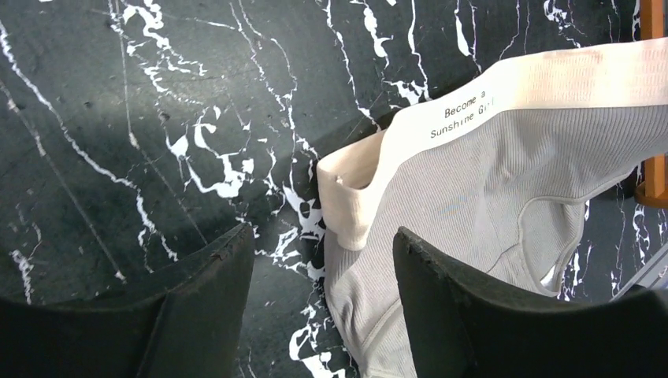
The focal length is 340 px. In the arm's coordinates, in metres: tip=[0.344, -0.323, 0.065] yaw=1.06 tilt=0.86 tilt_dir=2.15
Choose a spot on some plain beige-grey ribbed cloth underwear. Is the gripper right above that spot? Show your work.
Plain beige-grey ribbed cloth underwear: pixel (488, 163)
Where the gripper would land: (284, 213)
Gap right in the picture ≈ 0.158 m
Gap up in the picture ≈ 0.024 m
Picture right, in the arm's axes = (cos(yaw), sin(yaw)) = (cos(1.06), sin(1.06)) = (0.489, 0.872)
Picture up, in the arm's axes = (-sin(yaw), cos(yaw)) = (-0.872, 0.489)
Move = gap right * picture right + gap up * picture up = 0.158 * (0.489, 0.872) + 0.024 * (-0.872, 0.489) = (0.056, 0.150) m
Target = tip + move = (0.344, -0.323) + (0.056, 0.150) = (0.400, -0.173) m
Length of the move = sqrt(0.056^2 + 0.150^2) = 0.160 m
Lined up (within 0.02 m)? 0.160 >= 0.02, so no
